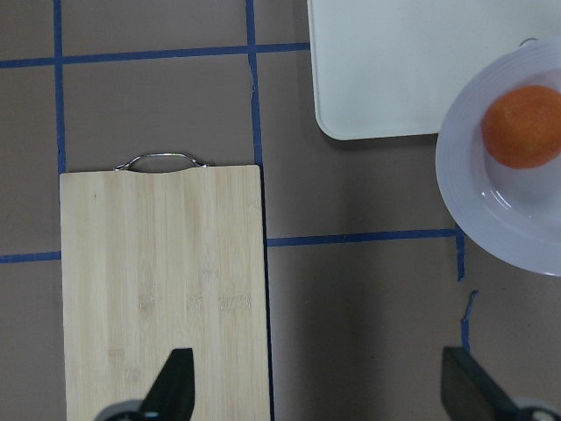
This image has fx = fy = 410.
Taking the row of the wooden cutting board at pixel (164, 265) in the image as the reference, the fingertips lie below it.
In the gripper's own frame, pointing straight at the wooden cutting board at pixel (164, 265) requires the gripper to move down.
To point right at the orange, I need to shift 18.7 cm to the right and 10.7 cm up.
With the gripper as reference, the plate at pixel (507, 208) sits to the right.
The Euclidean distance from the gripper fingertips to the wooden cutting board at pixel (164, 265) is 35.7 cm.
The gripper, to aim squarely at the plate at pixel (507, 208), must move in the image up.
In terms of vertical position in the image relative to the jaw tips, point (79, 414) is further down.
